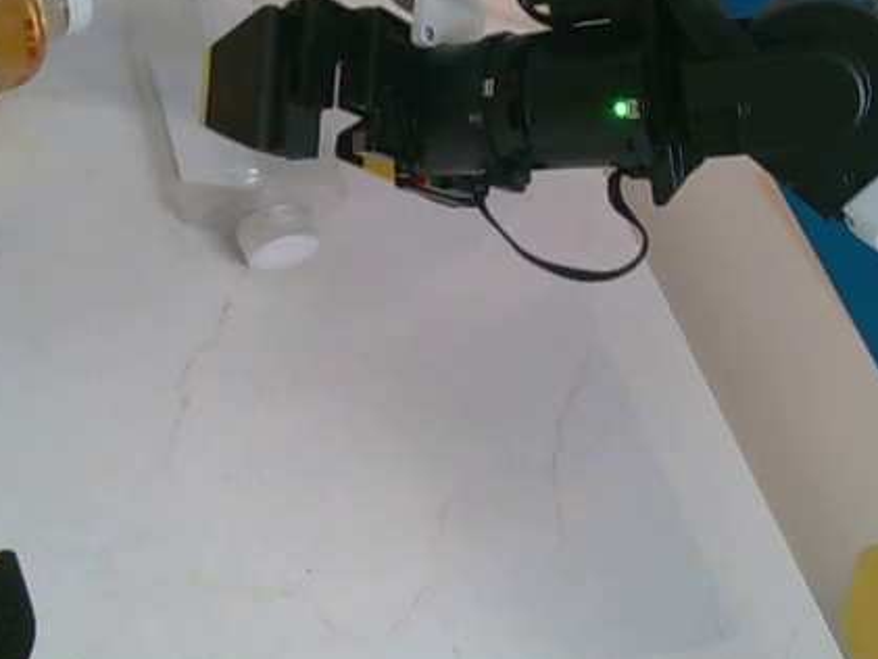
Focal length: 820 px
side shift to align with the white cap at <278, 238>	left 0.081 meters
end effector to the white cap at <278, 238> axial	0.342 meters
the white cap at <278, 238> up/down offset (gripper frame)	down 0.098 meters
